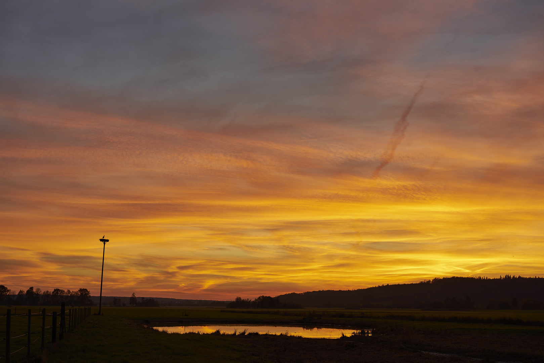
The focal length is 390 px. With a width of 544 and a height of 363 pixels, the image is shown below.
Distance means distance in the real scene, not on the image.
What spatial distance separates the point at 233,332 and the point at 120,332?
61.5ft

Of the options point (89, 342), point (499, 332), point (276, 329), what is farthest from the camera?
point (276, 329)

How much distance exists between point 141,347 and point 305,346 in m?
15.4

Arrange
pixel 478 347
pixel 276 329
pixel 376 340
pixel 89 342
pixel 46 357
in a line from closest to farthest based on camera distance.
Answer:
pixel 46 357 < pixel 89 342 < pixel 478 347 < pixel 376 340 < pixel 276 329

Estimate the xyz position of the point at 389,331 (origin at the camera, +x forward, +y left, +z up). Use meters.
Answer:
(51.09, -15.40, -19.55)

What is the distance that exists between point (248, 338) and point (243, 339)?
253 cm

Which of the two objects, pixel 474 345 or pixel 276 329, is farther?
pixel 276 329

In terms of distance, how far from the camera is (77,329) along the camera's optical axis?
34.5m

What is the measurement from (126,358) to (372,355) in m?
18.3

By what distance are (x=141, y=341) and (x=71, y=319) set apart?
9240 millimetres

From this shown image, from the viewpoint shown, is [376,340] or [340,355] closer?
[340,355]

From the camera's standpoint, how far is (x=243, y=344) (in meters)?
34.3

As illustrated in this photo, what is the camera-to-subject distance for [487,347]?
112ft

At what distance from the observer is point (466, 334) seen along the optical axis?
4603 centimetres

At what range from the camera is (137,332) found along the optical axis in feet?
125

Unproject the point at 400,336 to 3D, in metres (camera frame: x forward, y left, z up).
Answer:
(41.94, -13.79, -16.66)

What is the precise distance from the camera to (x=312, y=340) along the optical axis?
3991 centimetres

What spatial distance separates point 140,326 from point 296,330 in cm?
2238

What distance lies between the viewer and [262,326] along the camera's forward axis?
6700 cm

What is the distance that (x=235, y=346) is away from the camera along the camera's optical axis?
102ft

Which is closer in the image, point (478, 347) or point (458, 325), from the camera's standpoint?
point (478, 347)

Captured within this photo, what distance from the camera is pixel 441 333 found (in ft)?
156

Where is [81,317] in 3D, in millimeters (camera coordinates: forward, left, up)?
(47469, 23112, -16448)
